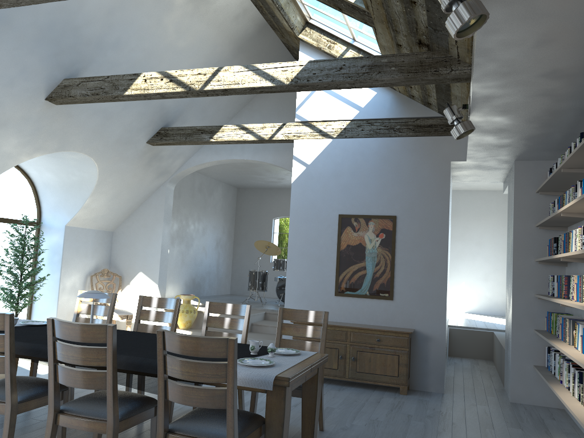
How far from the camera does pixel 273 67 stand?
16.0 feet

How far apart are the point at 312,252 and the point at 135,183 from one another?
347 cm

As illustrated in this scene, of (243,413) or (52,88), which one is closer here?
(243,413)

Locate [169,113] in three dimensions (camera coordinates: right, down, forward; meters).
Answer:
(-1.79, -1.54, 7.40)

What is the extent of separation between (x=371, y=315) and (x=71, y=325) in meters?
4.12

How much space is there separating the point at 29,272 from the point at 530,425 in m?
6.85

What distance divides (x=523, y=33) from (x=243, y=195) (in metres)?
11.5

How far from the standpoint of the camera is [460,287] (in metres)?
12.1

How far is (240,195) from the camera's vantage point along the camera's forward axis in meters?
14.1

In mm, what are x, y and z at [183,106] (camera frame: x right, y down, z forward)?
(-1607, -1657, 7480)

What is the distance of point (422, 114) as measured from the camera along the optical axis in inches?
250

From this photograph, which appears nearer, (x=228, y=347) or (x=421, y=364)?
(x=228, y=347)

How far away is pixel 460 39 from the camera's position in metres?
2.58

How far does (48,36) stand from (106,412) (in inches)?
155

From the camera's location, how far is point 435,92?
5578 millimetres

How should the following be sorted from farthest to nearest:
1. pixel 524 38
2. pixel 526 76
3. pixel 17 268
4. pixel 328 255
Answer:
pixel 17 268, pixel 328 255, pixel 526 76, pixel 524 38

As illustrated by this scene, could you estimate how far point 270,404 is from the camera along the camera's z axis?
3017 mm

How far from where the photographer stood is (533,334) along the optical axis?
571cm

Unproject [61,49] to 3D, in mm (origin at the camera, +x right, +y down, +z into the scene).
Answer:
(-2432, -1793, 5346)

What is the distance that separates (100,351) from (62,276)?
5.71 metres

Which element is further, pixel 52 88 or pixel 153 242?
pixel 153 242

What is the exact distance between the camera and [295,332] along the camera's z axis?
14.9ft

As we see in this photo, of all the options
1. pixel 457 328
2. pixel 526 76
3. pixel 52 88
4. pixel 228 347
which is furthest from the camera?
pixel 457 328
